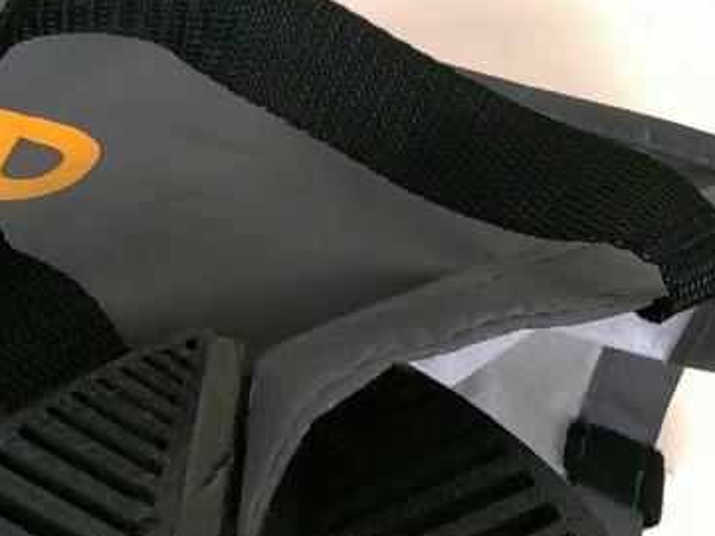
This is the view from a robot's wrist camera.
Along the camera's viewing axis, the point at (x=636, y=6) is 18.5 in out.
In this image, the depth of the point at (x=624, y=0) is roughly 18.5 in.
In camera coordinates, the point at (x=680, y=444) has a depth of 16.2 in.
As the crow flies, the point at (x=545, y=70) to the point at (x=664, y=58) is 3.2 in.
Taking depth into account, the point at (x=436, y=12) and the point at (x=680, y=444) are 10.4 in apart.
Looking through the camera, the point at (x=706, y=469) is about 16.2 in away.
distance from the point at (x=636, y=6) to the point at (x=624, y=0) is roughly 0.3 in
